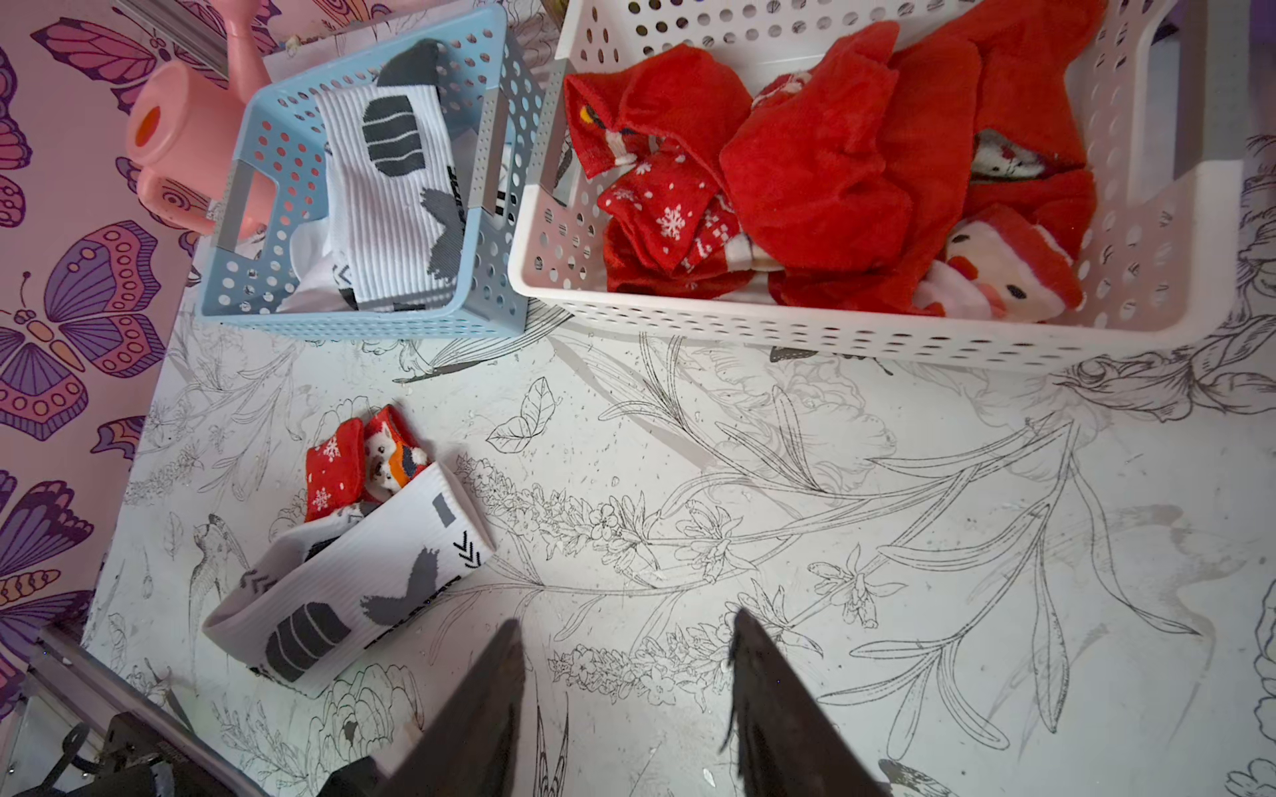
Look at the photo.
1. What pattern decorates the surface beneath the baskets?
It is decorated with line drawings of flowers, leaves and stems on a white background.
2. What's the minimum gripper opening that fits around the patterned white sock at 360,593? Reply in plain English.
Approximately 10.2 centimetres.
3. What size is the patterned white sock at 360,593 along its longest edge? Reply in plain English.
Best guess, 20.6 centimetres.
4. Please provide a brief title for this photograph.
Sorting fabric items into baskets
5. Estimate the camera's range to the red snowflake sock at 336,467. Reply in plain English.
Depth: 37.1 centimetres.
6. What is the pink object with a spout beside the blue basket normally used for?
It appears to be a watering can, which is normally used for watering plants.
